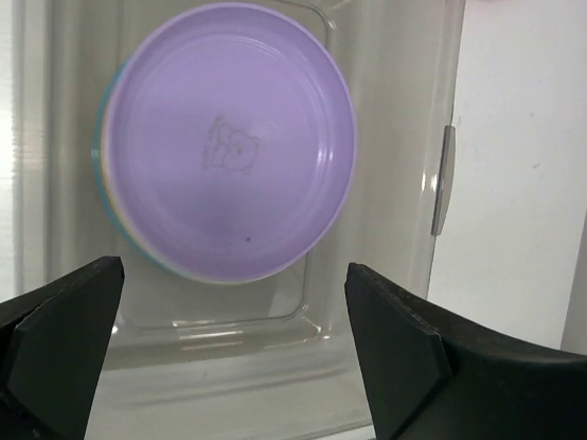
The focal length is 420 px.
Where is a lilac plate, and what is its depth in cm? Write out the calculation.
Pixel: (225, 151)
Endpoints: (139, 245), (319, 42)
Size in pixels = √((319 - 139)² + (245 - 42)²) = 271 px
Real size ≈ 19.7 cm
Depth = focal length × real size / size in pixels = 420 × 19.7 / 271 = 30.5 cm
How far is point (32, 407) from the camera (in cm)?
9.0
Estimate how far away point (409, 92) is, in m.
0.43
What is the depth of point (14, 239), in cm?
30.7
